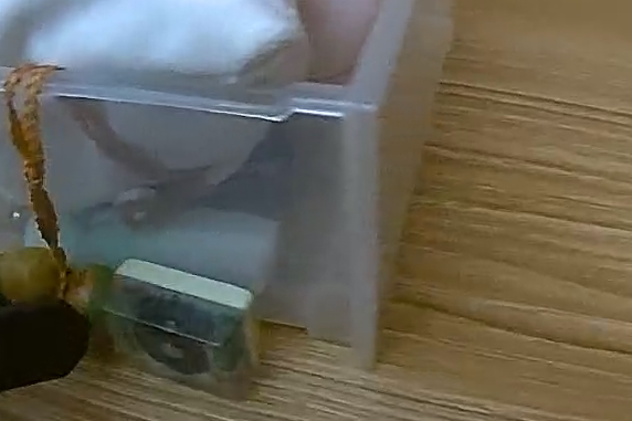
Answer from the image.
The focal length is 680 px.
If the yellow-green ball at (x=20, y=275) and the white cloth pouch at (x=158, y=4) swapped places, on which side of the white cloth pouch at (x=158, y=4) would the yellow-green ball at (x=20, y=275) then be in the image, right or left? right
Flicking between left and right images of a stereo camera here, which would appear to jump less: the white cloth pouch at (x=158, y=4) or the yellow-green ball at (x=20, y=275)? the yellow-green ball
Someone behind the camera is looking at the white cloth pouch at (x=158, y=4). Which way should they turn their head to see the yellow-green ball at (x=20, y=275), left or right? left
Compared with the white cloth pouch at (x=158, y=4), does the yellow-green ball at (x=20, y=275) have more room between it and the photo's bottom edge? no
